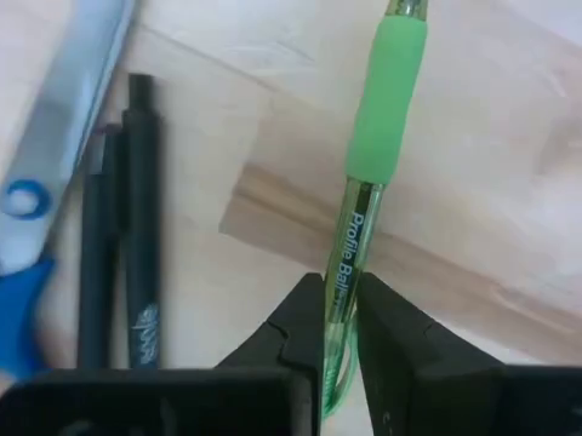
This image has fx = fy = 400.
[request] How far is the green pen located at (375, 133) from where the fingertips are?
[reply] 0.044m
